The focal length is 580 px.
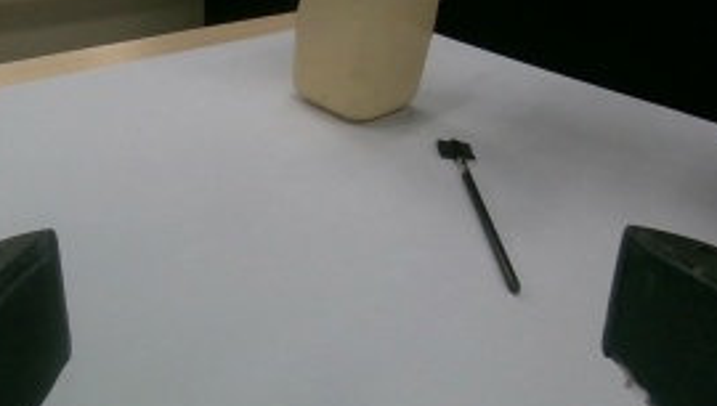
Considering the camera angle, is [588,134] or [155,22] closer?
[588,134]

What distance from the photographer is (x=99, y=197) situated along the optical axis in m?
0.30

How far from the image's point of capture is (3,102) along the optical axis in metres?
0.38

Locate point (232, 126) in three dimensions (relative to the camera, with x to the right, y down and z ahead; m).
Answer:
(-0.090, -0.055, 0.401)

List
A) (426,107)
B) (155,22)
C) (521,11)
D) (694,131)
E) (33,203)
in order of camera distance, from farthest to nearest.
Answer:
(155,22), (521,11), (694,131), (426,107), (33,203)

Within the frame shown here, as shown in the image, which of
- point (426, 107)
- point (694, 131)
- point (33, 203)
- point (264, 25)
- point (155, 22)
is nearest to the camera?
point (33, 203)

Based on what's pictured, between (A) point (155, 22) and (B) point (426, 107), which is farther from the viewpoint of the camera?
(A) point (155, 22)

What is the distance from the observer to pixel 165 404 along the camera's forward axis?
0.20m

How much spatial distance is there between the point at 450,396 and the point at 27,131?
301 mm

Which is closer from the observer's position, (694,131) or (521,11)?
(694,131)

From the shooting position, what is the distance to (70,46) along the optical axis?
151.2 cm

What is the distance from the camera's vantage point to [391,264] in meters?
0.30

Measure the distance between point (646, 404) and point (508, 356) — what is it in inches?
2.17

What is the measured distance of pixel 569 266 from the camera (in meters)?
0.33

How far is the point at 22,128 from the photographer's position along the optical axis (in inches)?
13.80

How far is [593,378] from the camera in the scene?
259 mm

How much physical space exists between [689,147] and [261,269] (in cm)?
38.8

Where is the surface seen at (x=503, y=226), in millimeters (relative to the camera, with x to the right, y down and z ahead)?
(82, 14, 349)

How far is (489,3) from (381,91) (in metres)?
0.63

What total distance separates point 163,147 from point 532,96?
1.122ft

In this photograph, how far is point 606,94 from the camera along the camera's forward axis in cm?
58.1

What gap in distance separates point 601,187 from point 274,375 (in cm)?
28.3

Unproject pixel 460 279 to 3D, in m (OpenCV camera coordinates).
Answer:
(0.050, 0.039, 0.299)
